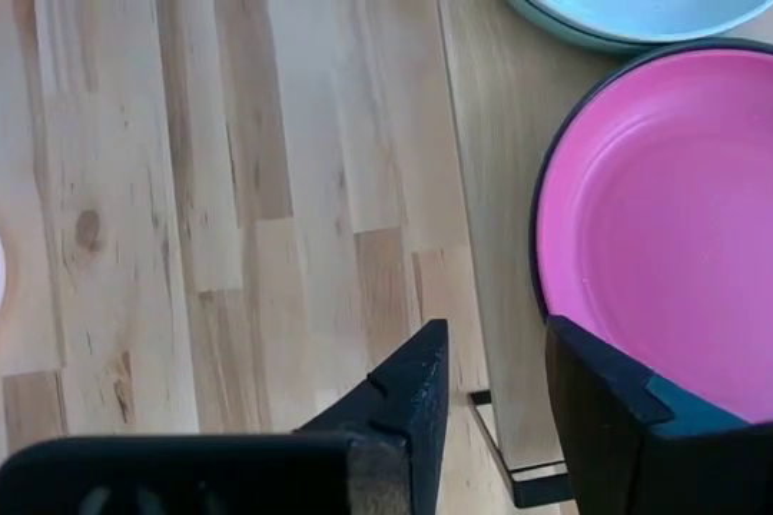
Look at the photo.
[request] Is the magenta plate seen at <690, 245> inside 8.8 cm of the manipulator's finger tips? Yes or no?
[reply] No
